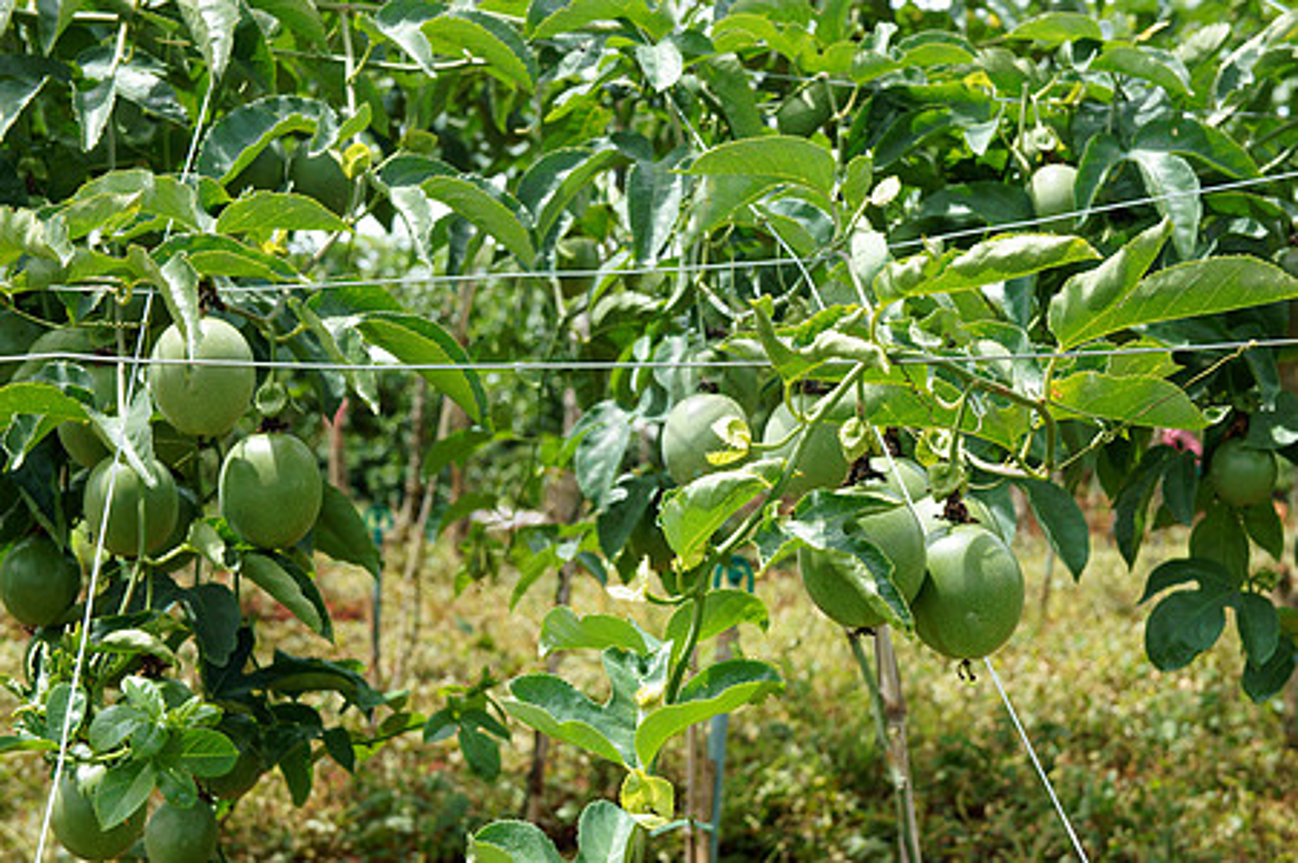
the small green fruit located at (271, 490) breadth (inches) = 2.5
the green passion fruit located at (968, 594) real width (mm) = 66
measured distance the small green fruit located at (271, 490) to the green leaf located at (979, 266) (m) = 0.466
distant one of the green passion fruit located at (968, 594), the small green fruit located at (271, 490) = small green fruit
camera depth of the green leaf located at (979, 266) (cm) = 89.8
